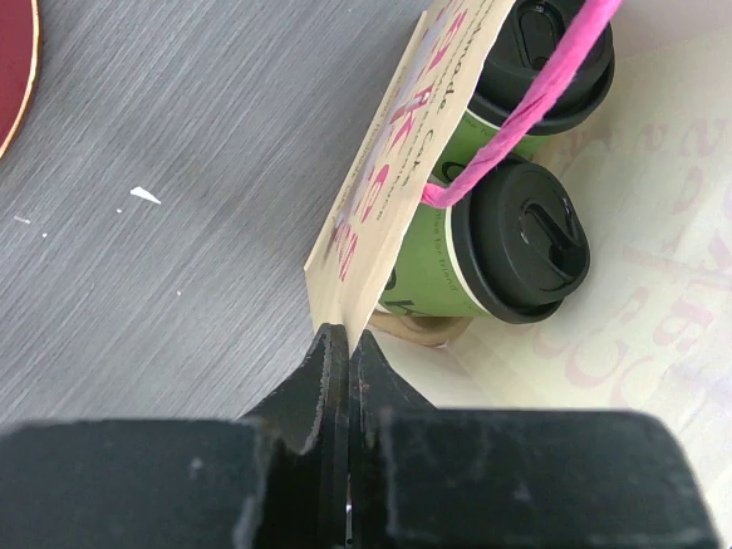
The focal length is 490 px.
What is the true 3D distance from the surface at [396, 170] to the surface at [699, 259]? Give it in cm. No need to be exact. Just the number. 13
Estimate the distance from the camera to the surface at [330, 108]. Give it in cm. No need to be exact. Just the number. 36
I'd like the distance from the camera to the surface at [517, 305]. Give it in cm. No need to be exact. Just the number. 25
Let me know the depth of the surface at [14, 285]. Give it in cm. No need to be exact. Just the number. 35
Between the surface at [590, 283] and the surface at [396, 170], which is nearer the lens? surface at [396, 170]
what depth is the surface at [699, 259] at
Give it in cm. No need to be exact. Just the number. 20
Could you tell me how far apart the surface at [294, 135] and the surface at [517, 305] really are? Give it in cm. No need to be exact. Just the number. 21
